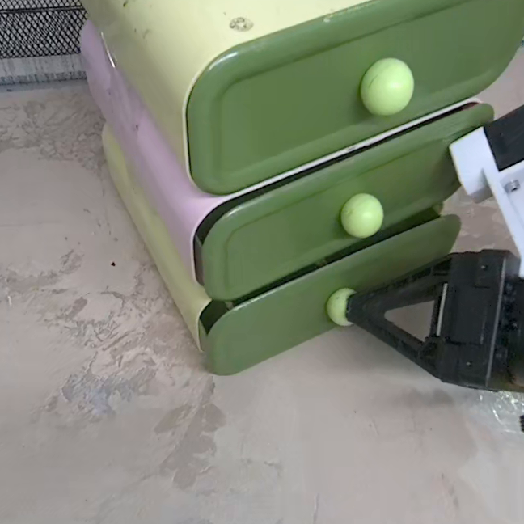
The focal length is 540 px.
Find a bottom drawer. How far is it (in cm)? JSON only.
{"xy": [274, 335], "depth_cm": 37.5}
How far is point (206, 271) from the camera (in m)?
0.30
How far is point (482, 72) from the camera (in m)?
0.28
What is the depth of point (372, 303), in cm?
34.3
